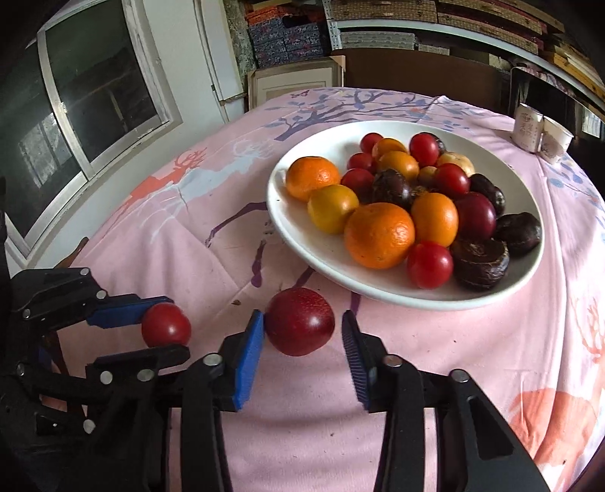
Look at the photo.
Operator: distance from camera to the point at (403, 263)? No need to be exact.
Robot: 6 inches
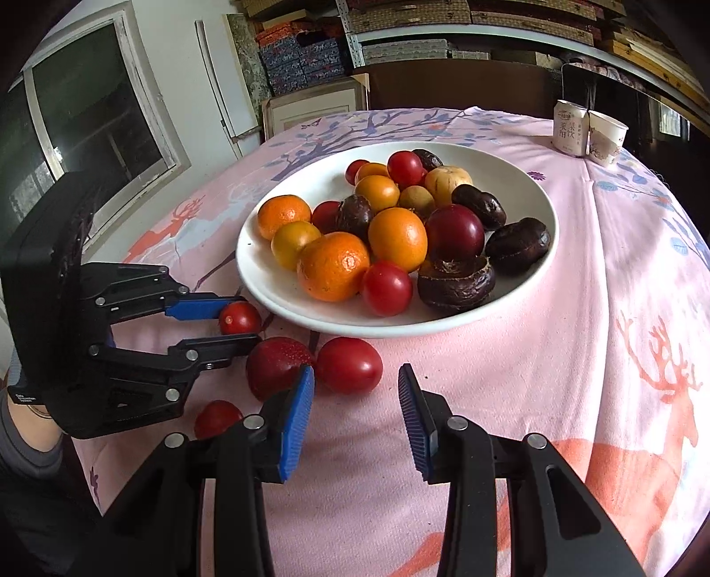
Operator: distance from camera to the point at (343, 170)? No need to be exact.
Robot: 11 inches
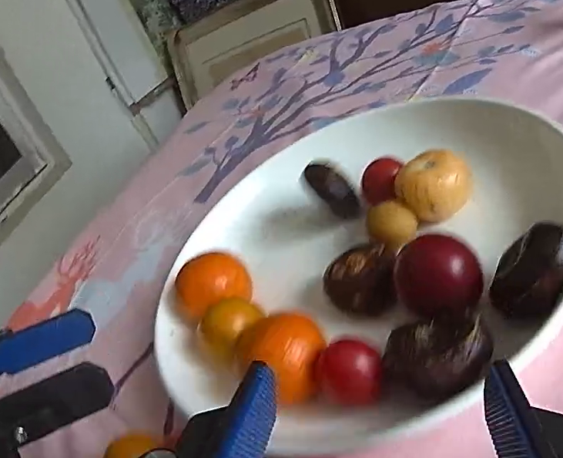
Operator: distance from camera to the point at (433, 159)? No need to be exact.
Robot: 10 inches
